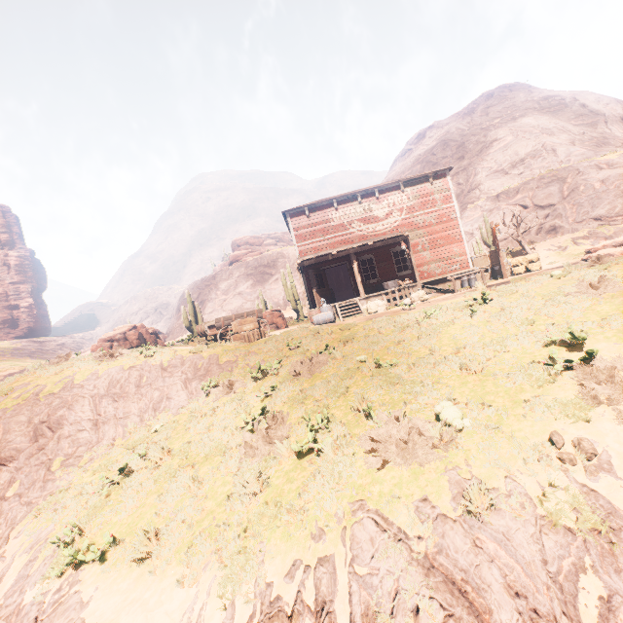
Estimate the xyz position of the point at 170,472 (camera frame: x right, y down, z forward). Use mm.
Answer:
(-3281, 3758, 7266)

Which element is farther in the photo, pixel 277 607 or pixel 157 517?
pixel 157 517

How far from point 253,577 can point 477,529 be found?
3.10 meters

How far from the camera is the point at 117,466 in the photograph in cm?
844

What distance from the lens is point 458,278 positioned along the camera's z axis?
18.9 metres

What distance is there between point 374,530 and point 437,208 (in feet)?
60.4

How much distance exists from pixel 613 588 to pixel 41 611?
8.13 metres

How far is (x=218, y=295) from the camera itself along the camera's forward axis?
177 feet

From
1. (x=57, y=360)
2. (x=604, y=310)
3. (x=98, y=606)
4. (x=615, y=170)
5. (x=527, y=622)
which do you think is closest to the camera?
(x=527, y=622)

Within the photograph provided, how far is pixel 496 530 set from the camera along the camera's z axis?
3.84 metres

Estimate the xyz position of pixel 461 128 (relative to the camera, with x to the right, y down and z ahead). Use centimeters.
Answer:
(2490, -3021, 5156)

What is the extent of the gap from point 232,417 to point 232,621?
17.7ft

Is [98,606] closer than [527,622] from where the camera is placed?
No

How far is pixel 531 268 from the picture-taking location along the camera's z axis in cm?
1769

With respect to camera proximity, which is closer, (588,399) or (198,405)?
(588,399)

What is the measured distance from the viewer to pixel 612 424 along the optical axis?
4539 mm

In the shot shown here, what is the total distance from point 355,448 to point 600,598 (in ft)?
11.1

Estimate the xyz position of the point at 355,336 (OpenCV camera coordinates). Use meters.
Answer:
(1.66, 0.93, 11.68)

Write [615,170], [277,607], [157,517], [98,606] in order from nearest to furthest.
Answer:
[277,607] < [98,606] < [157,517] < [615,170]

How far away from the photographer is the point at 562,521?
366 centimetres

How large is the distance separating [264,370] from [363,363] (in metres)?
3.97

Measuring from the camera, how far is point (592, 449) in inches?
164

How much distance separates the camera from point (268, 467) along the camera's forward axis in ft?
20.2
